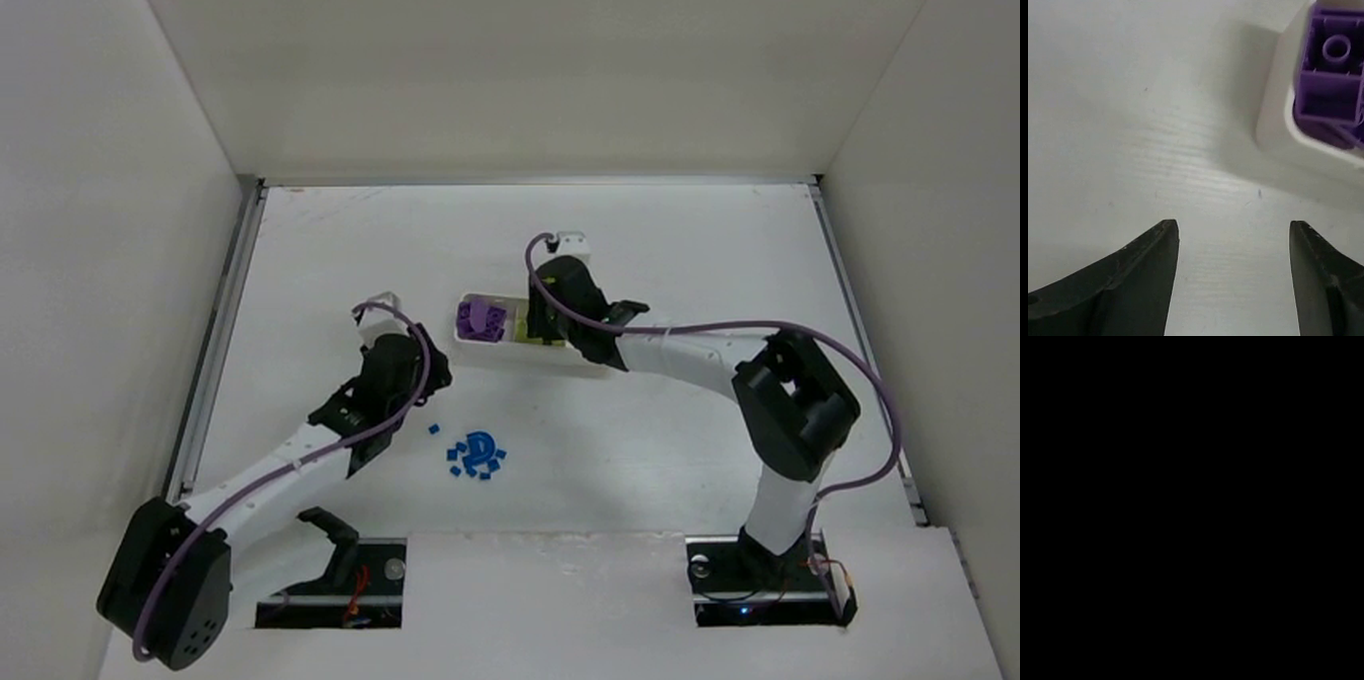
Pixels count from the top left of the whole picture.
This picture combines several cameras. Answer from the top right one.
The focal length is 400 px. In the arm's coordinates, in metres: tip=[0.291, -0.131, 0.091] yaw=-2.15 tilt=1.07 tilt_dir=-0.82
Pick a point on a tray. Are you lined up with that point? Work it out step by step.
Tray: at (1271, 124)
Spot straight below the gripper: (1185, 232)
Gap right in the image ≈ 0.039 m
Gap up in the image ≈ 0.059 m
Image right, in the arm's axes = (cos(yaw), sin(yaw)) = (cos(-2.15), sin(-2.15)) = (-0.547, -0.837)
Image up, in the arm's axes = (-sin(yaw), cos(yaw)) = (0.837, -0.547)
Move = gap right × image right + gap up × image up = 0.039 × (-0.547, -0.837) + 0.059 × (0.837, -0.547) = (0.028, -0.065) m
New position = tip + move = (0.291, -0.131) + (0.028, -0.065) = (0.319, -0.196) m
Length of the move = √(0.028² + (-0.065)²) = 0.071 m
Lined up (within 0.02 m)? 0.071 ≥ 0.02, so no
